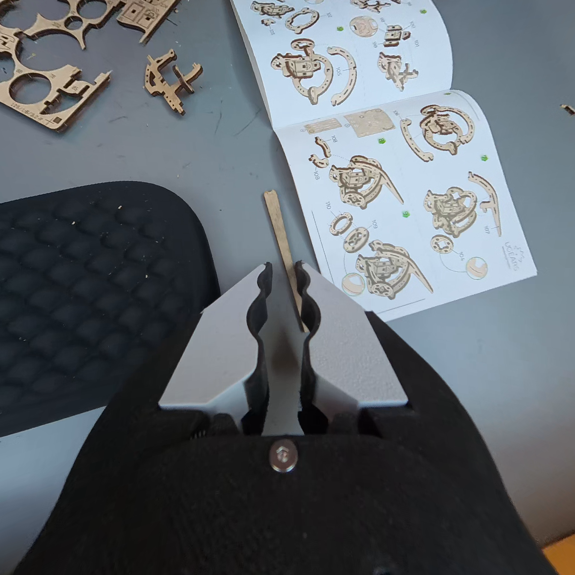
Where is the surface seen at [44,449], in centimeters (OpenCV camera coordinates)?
(-13.2, 8.8, 13.1)

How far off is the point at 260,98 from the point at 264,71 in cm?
1.7

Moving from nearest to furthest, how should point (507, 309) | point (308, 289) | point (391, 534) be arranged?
1. point (391, 534)
2. point (308, 289)
3. point (507, 309)

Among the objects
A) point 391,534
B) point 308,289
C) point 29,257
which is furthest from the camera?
point 29,257

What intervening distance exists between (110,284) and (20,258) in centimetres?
5.1

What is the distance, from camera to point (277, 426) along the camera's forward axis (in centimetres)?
13.9

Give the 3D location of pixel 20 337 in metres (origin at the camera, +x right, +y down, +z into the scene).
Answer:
(-0.138, 0.026, 0.125)

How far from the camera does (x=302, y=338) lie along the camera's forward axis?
148 mm

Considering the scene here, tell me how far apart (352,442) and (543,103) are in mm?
287

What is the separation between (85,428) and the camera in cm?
13.4

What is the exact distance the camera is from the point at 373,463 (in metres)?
0.049

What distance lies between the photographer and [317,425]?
139 mm

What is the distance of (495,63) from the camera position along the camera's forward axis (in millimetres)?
191

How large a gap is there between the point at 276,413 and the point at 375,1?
0.299m

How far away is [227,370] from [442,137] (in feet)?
0.655

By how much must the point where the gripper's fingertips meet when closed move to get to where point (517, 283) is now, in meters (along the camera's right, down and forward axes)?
(0.155, 0.010, 0.007)

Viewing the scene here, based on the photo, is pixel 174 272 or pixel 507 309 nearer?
pixel 174 272

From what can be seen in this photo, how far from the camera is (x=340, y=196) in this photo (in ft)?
0.516

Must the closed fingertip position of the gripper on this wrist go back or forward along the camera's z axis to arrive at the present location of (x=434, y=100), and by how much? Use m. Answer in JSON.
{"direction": "forward", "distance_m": 0.021}

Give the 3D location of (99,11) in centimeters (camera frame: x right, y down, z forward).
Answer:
(-14.2, -20.9, 18.3)

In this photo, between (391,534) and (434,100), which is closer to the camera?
(391,534)

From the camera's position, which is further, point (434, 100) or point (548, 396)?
point (434, 100)

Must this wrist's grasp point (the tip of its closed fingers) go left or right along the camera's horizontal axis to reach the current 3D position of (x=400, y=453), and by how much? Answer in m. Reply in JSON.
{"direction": "right", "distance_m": 0.025}

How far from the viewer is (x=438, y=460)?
53 millimetres

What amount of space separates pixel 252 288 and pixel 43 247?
12.3cm

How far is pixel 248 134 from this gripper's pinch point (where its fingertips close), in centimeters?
10.1

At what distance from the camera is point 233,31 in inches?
7.33
